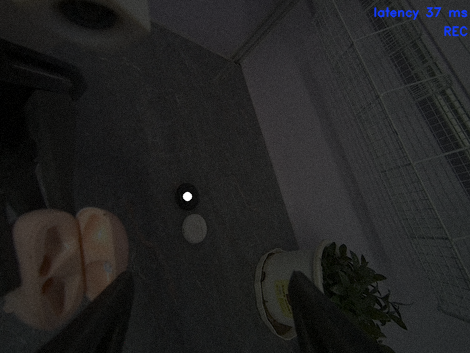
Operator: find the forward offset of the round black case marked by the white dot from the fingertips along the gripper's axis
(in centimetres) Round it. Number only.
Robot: 26
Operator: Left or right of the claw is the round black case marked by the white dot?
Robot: left
